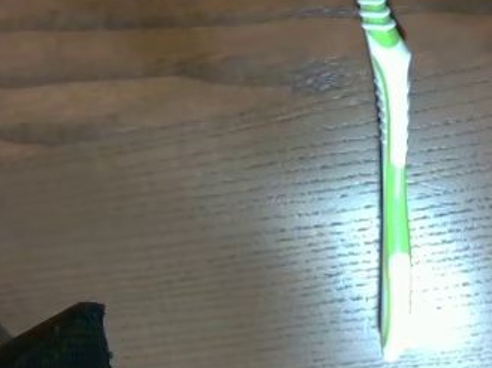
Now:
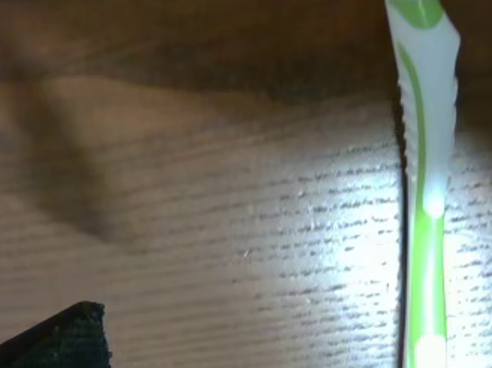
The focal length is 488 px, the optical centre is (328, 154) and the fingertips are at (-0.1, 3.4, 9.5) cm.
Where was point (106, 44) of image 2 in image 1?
[191, 55]
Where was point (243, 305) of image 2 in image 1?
[270, 237]
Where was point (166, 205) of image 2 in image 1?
[223, 163]
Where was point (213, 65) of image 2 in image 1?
[258, 69]
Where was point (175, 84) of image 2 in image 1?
[234, 81]
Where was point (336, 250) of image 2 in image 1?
[335, 196]
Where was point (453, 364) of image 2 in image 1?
[419, 283]
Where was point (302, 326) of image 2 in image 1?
[312, 253]
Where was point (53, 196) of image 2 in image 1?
[147, 156]
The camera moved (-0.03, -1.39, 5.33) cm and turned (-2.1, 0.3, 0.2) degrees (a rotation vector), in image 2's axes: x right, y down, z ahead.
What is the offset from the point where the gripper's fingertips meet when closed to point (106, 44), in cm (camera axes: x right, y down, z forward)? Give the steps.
Match in image 1: (191, 55)
Lens distortion: small
Without the rotation = (191, 55) rotated by (2.1, -0.3, -0.2) degrees = (187, 37)
Parallax in x = 187 - 106 = 81 px
Pixels from centre = 187 - 328 = -141 px
Depth = (focal length × move right - pixels from centre × move ahead) / parallax = (488 × (-0.03) - (-141) × 5.33) / 81 = (-14.64 - (-751.53)) / 81 = 736.89 / 81 = 9.1 cm
Right of the camera = (x - centre x) × depth / focal length = (106 - 328) × 9.1 / 488 = -4.1 cm
Down from the camera = (y - centre y) × depth / focal length = (44 - 154) × 9.1 / 488 = -2.1 cm
Offset = (right, down, depth) - fingertips = (-4.1, -2.1, 9.1) - (-0.1, 3.4, 9.5) = (-4.0, -5.5, -0.4) cm
Between the fingers? no
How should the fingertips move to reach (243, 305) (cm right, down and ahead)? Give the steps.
Match in image 1: (270, 237)
Lens distortion: small
Without the rotation = (270, 237) rotated by (2.1, -0.3, -0.2) degrees = (268, 219)
Parallax in y = 219 - 305 = -86 px
Pixels from centre = 219 - 154 = 65 px
Depth = (focal length × move down - pixels from centre × move ahead) / parallax = (488 × (-1.39) - 65 × 5.33) / (-86) = (-678.32 - 346.45) / (-86) = -1024.77 / (-86) = 11.9 cm
Right of the camera = (x - centre x) × depth / focal length = (243 - 328) × 11.9 / 488 = -2.1 cm
Down from the camera = (y - centre y) × depth / focal length = (305 - 154) × 11.9 / 488 = 3.7 cm
Offset = (right, down, depth) - fingertips = (-2.1, 3.7, 11.9) - (-0.1, 3.4, 9.5) = (-2.0, 0.3, 2.4) cm
Between the fingers? no
